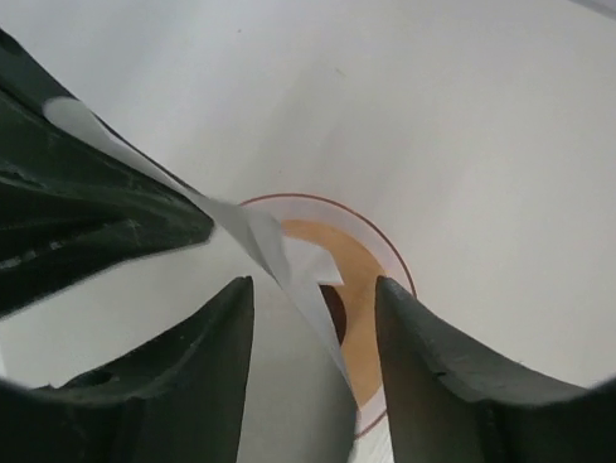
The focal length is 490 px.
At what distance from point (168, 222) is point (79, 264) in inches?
1.06

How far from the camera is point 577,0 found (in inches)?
19.05

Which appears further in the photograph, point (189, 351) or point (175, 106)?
point (175, 106)

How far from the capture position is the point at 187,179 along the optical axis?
44.9cm

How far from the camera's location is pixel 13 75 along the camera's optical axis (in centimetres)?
10.3

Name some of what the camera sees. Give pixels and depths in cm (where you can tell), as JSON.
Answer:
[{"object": "dripper", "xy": [349, 249], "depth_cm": 29.1}, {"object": "coffee filter", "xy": [266, 242]}]

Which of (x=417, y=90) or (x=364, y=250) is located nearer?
(x=364, y=250)

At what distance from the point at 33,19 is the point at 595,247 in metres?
0.575

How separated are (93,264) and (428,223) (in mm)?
340

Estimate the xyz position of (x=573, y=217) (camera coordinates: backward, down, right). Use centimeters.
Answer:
(-43.6, -1.2, 23.9)

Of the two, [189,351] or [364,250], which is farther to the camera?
[364,250]

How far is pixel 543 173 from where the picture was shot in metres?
0.445

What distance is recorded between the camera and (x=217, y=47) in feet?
1.566

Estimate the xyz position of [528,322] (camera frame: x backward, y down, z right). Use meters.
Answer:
(-0.418, 0.078, 0.189)

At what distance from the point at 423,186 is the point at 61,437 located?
1.387 feet

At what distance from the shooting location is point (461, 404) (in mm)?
62

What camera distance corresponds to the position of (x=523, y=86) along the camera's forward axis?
46.4 cm

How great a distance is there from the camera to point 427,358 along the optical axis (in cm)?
8.5
